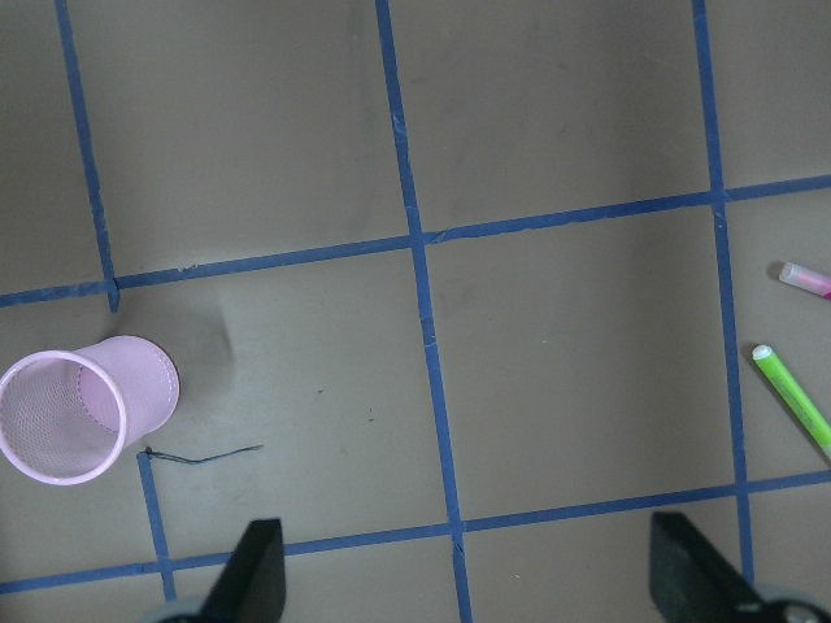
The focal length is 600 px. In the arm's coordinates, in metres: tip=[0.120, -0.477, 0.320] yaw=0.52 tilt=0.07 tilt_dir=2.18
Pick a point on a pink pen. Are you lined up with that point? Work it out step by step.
Pink pen: pixel (803, 278)
Spot straight below the gripper: (437, 366)
Offset right in the picture ≈ 0.288 m
Offset up in the picture ≈ 0.063 m
Picture right, in the arm's axes = (cos(yaw), sin(yaw)) = (cos(0.52), sin(0.52)) = (0.868, 0.497)
Picture up, in the arm's axes = (-sin(yaw), cos(yaw)) = (-0.497, 0.868)
Move = offset right × picture right + offset up × picture up = 0.288 × (0.868, 0.497) + 0.063 × (-0.497, 0.868) = (0.219, 0.198) m
Goal = tip + move = (0.120, -0.477) + (0.219, 0.198) = (0.339, -0.279) m
Length of the move = √(0.219² + 0.198²) = 0.295 m
Lined up (within 0.02 m)? 0.295 ≥ 0.02, so no
